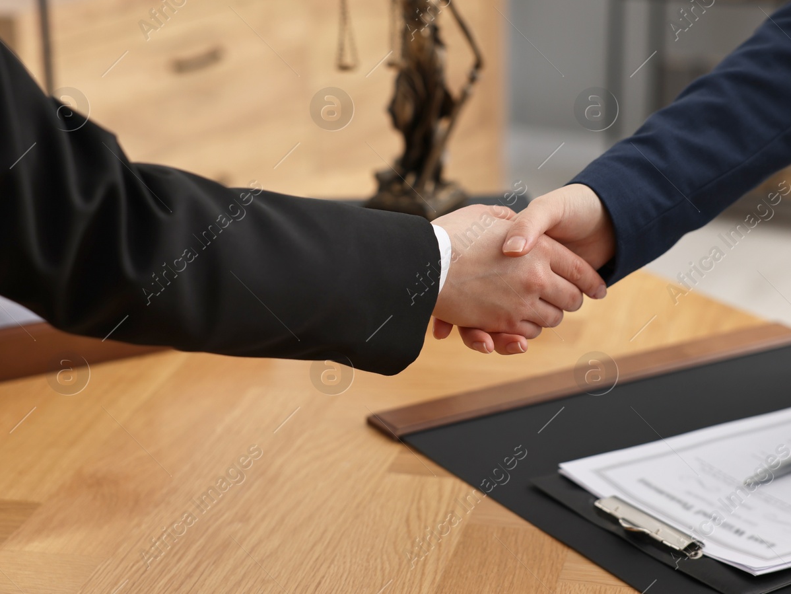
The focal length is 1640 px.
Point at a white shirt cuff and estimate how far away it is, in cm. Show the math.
Position in the image: (443, 253)
Opposite edges: (441, 227), (441, 292)
Span in the image = 292 - 227 = 65 px
Real span: about 5.9 cm
Distance = focal length * real span / span in the image = 1640 * 5.9 / 65 = 148.9 cm
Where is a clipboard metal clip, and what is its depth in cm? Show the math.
Position in the image: (650, 526)
Opposite edges: (596, 500), (702, 553)
Span in the image = sqrt((702 - 596)^2 + (553 - 500)^2) = 119 px
Real span: about 9.3 cm
Distance = focal length * real span / span in the image = 1640 * 9.3 / 119 = 128.2 cm
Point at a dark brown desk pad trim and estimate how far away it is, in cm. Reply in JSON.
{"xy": [571, 382], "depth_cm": 154.7}
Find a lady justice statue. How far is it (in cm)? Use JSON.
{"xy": [414, 76], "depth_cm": 191.4}
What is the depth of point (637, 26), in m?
4.483
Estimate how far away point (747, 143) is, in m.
1.580
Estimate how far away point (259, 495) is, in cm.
135.9
